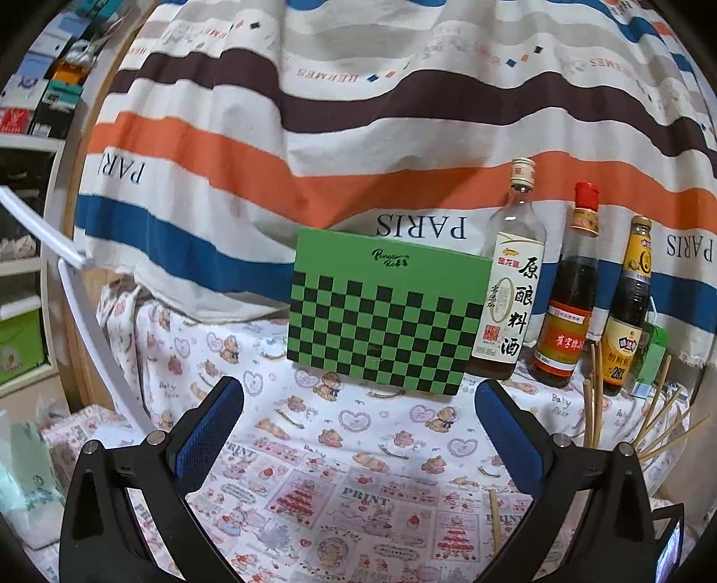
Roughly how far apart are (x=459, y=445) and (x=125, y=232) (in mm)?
554

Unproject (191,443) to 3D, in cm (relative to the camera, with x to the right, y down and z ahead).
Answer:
(-5.0, 4.3, 6.4)

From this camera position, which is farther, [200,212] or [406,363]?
[200,212]

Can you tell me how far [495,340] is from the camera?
27.4 cm

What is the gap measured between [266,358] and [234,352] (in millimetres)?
47

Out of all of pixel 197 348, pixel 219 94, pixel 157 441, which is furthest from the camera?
pixel 197 348

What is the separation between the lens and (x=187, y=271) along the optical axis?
0.993 ft

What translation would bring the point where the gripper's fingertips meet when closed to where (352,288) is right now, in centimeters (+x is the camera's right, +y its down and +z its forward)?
(-0.3, -4.5, 10.9)

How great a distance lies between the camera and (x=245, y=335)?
0.309 meters

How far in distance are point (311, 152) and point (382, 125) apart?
0.092 meters

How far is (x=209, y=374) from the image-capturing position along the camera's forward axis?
0.326 metres

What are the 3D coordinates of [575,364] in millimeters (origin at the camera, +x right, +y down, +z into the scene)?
(271, 81, 256)

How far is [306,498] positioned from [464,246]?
14.26 inches

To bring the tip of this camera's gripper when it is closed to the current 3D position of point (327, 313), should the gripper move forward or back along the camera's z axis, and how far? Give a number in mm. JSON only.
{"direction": "forward", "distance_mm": 119}

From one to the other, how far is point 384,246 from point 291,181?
0.160 m

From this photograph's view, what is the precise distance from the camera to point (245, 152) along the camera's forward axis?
0.266 m

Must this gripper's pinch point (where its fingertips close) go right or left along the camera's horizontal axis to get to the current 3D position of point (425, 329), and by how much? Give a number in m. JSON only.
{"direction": "right", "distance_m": 0.060}

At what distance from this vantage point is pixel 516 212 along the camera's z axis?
252 millimetres

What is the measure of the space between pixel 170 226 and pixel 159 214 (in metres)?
0.026

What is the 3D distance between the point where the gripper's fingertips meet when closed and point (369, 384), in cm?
15.7

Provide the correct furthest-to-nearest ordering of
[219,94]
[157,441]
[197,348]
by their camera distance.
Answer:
[197,348]
[219,94]
[157,441]

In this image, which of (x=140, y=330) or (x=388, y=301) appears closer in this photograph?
(x=388, y=301)

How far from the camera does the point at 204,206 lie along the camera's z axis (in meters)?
0.294

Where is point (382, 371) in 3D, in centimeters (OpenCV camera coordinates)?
(2.3, 6.7, 25.1)

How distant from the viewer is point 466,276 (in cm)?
21.7

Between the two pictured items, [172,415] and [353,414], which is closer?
[353,414]

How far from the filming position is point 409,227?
1.187 ft
